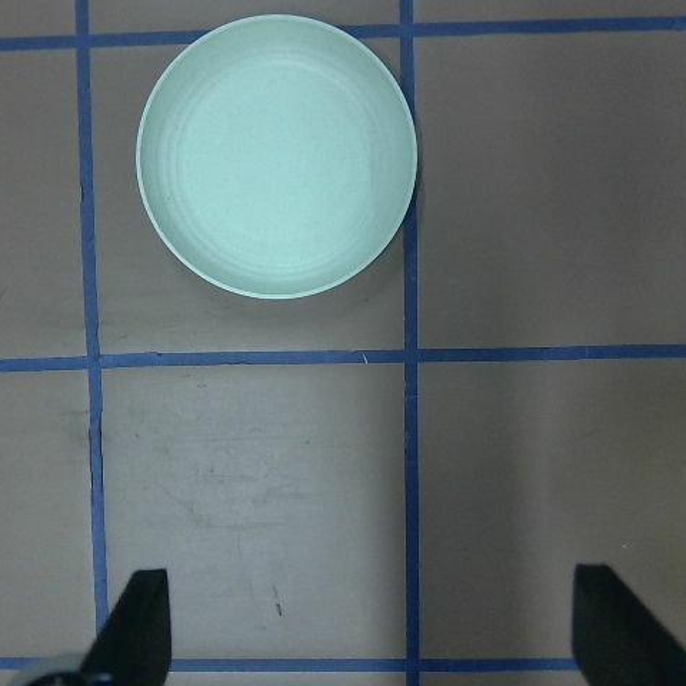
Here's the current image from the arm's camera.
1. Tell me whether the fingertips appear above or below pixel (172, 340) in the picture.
below
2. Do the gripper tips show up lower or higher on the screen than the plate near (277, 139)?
lower
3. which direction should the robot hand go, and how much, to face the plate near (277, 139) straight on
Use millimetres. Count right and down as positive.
-40, -174
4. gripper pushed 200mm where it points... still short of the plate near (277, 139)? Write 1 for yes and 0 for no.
1
